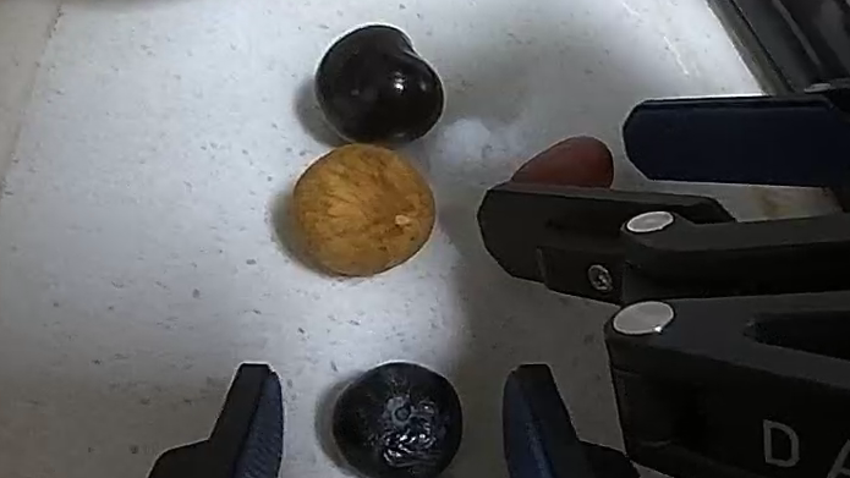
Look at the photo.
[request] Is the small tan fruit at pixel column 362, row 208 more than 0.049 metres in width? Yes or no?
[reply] No.
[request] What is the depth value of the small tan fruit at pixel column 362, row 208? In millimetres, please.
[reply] 140 millimetres.
